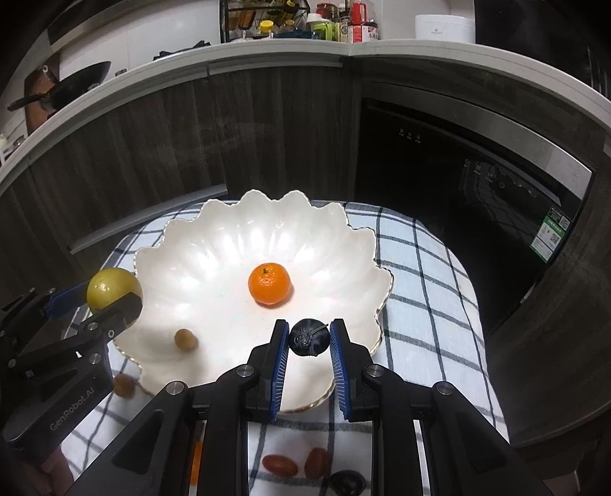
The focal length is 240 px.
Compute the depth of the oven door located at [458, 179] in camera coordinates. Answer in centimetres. 37 cm
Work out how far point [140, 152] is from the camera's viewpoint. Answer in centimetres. 43 cm
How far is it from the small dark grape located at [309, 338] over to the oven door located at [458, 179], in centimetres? 44 cm
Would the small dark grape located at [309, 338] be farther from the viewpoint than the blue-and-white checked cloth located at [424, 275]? nope
